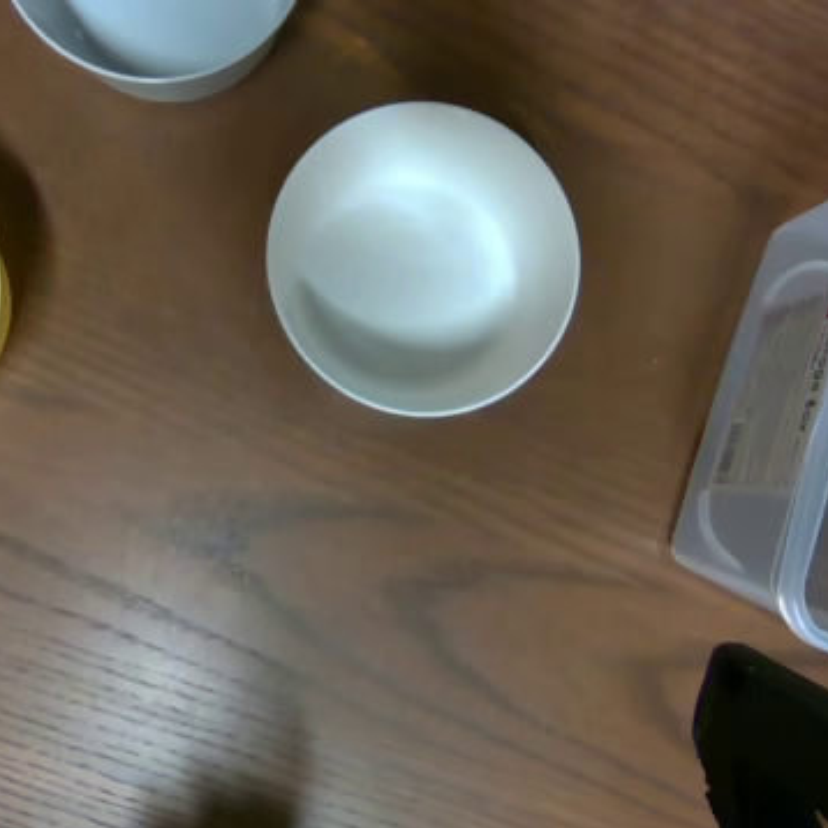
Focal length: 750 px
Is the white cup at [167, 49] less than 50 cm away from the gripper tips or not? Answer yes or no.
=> Yes
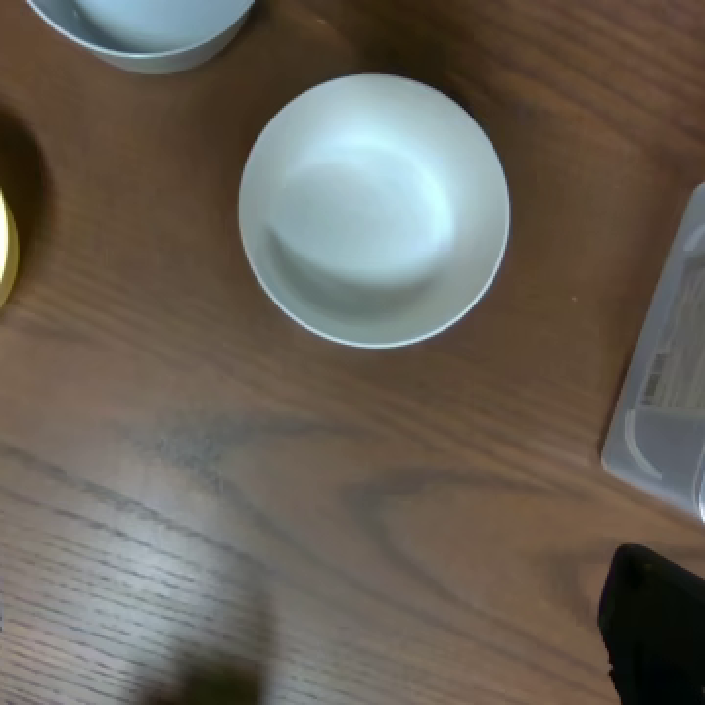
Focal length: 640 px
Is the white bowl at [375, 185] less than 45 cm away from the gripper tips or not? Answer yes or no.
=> Yes
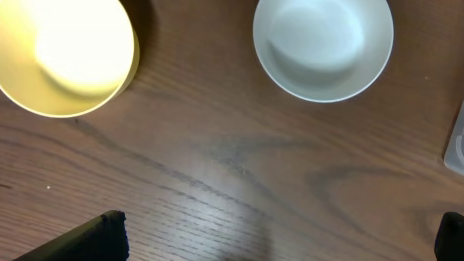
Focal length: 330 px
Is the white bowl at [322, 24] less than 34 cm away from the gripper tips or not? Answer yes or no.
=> Yes
